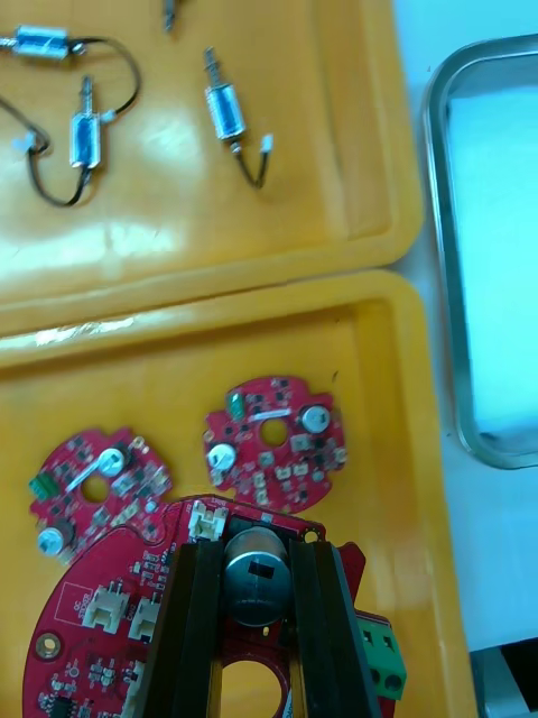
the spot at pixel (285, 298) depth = 22.3 cm
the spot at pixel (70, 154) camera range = 27.1 cm
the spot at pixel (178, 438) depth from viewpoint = 29.2 cm
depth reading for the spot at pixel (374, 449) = 29.8 cm
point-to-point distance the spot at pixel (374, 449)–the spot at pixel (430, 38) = 26.9 cm
